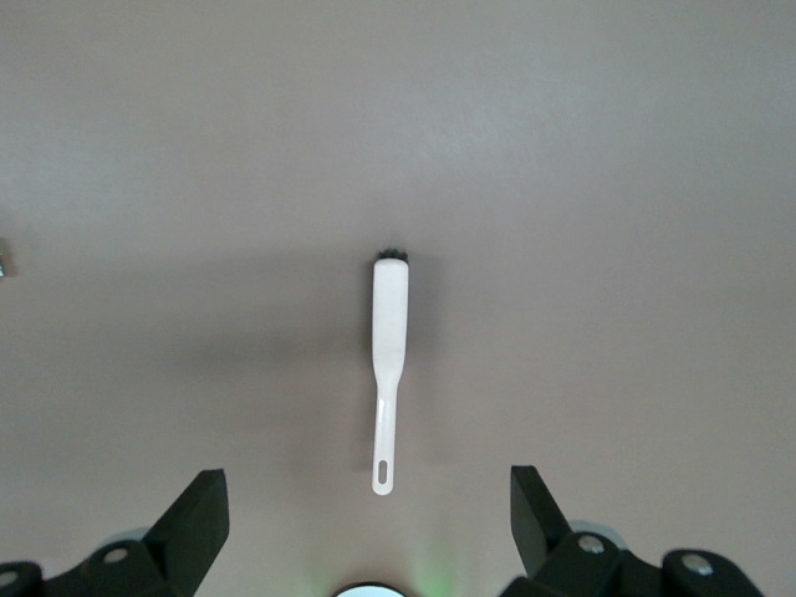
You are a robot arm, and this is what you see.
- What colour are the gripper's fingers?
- The gripper's fingers are black.
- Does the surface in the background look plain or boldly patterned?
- It looks plain, with no bold pattern.
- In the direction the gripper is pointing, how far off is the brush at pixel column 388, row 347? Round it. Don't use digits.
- Thirty-nine centimetres
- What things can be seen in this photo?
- A brush, two gripper fingers, a partly visible round-edged object at the bottom, and a small object at the left edge, on a plain surface.
